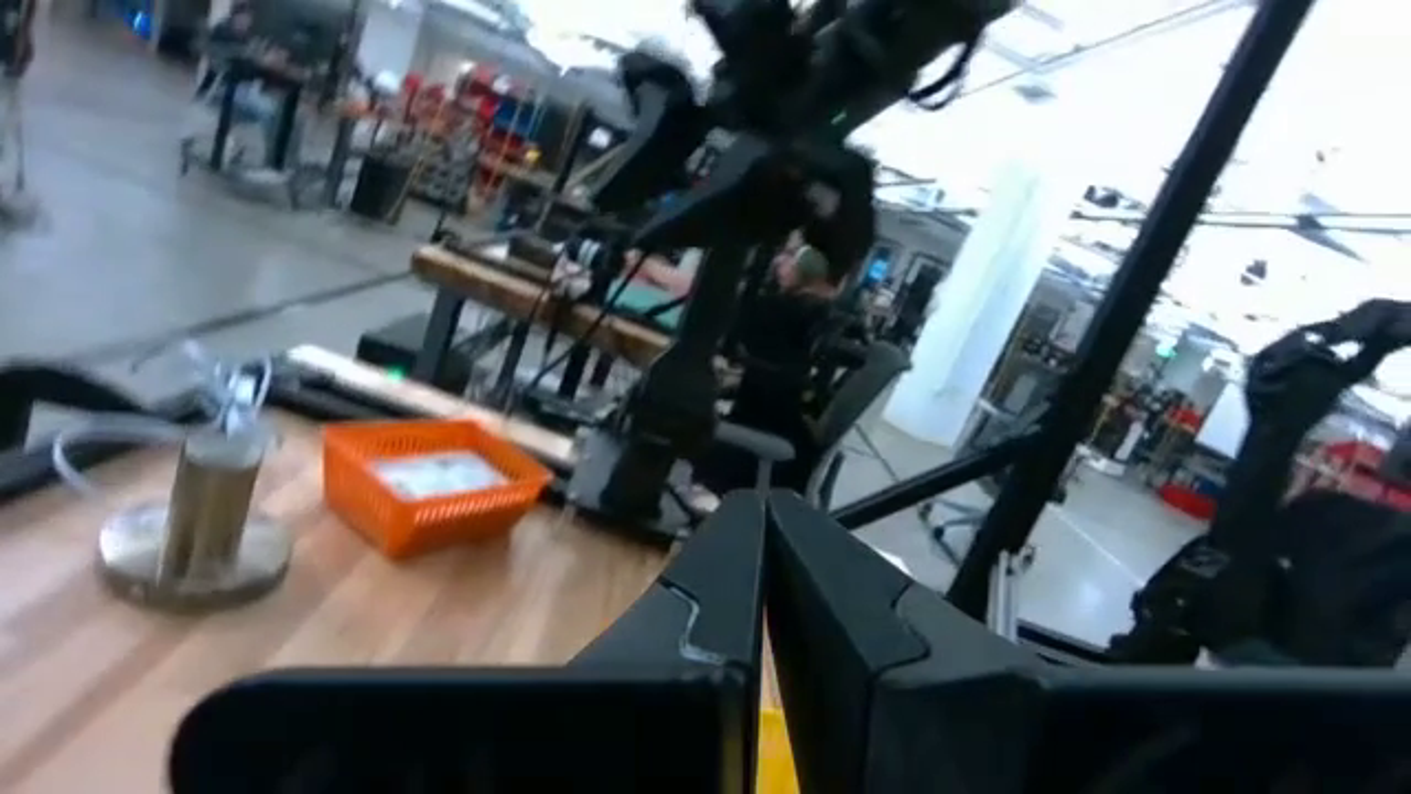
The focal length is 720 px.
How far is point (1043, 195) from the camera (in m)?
4.083
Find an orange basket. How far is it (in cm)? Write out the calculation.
Location: (408, 528)
Endpoints: (325, 489), (541, 489)
Apparent size = 541 - 325 = 216 px
Real size ≈ 16.6 cm
Distance = focal length × real size / apparent size = 720 × 16.6 / 216 = 55.3 cm
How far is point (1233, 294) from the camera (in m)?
4.172
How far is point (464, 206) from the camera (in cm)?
451.2
